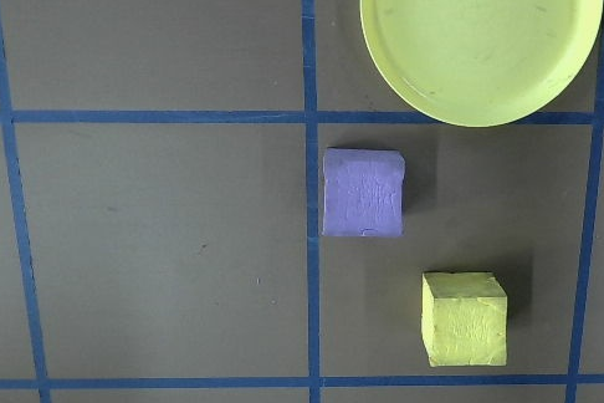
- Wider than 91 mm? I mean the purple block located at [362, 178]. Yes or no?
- no
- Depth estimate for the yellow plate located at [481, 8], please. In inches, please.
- 18 in
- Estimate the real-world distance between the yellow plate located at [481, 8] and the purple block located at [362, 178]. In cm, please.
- 17 cm
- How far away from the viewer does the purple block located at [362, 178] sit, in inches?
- 17 in
